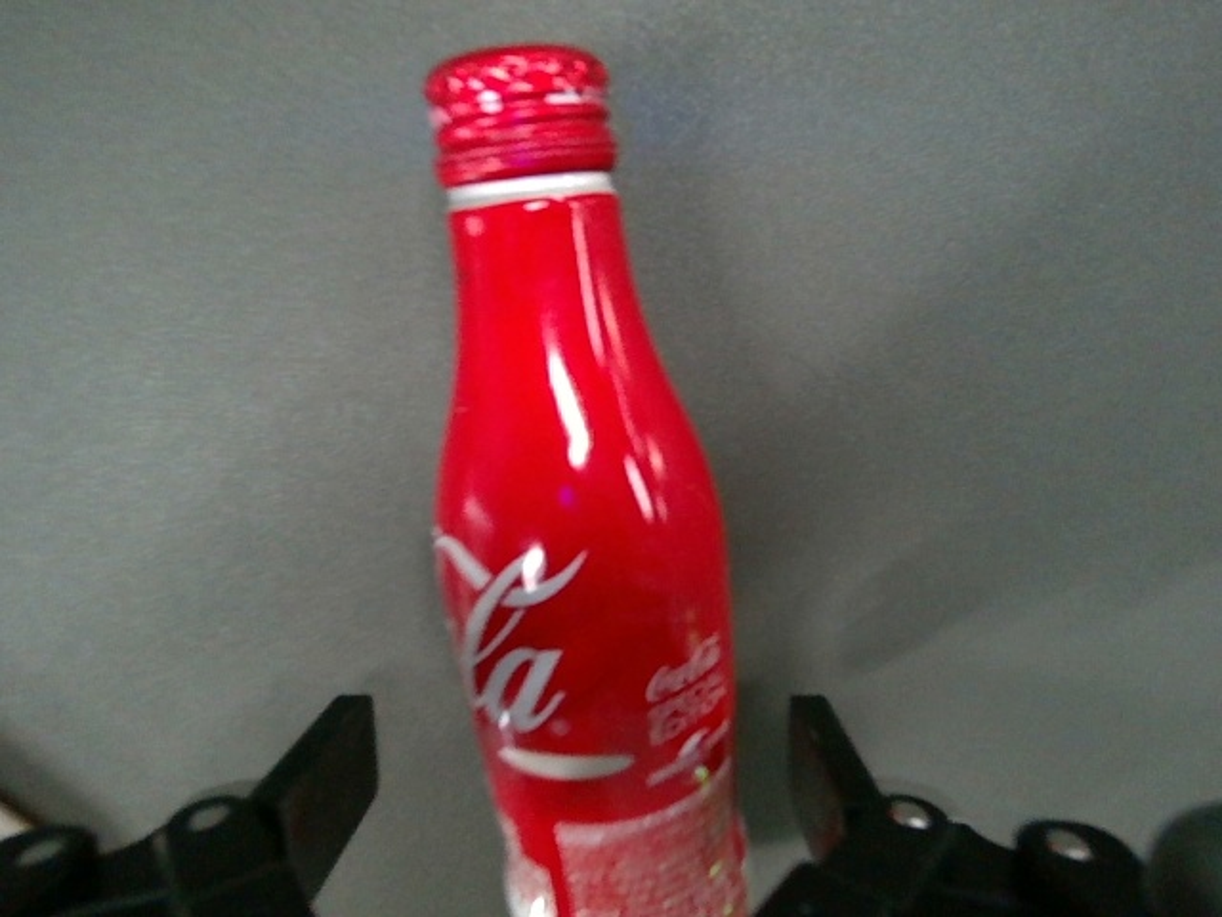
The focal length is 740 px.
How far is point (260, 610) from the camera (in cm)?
16.7
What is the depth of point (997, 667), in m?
0.173
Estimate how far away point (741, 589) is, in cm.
16.6
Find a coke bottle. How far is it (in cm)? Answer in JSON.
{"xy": [573, 554], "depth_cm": 11.4}
